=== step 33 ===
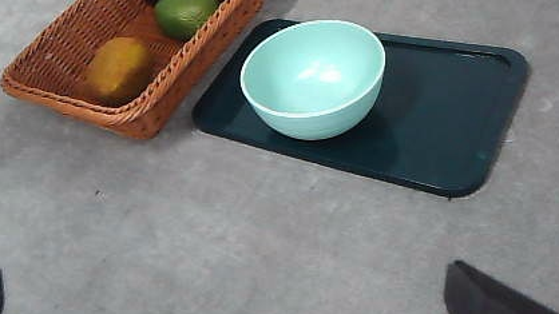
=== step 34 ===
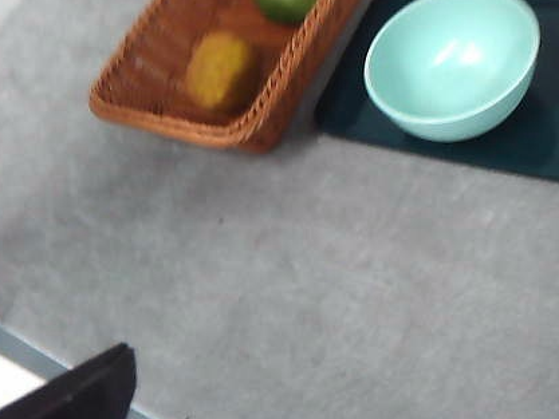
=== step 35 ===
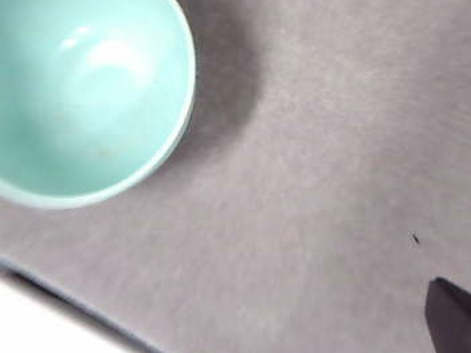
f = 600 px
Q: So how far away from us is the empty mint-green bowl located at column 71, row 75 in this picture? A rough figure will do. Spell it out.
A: thirteen inches
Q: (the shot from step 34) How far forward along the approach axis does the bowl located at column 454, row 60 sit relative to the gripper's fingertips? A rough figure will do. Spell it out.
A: fourteen inches
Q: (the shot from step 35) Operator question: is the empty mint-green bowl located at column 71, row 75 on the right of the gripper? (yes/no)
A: no
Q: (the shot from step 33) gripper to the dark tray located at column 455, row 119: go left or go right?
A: right
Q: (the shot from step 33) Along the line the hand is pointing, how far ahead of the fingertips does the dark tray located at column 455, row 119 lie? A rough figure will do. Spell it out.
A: fourteen inches
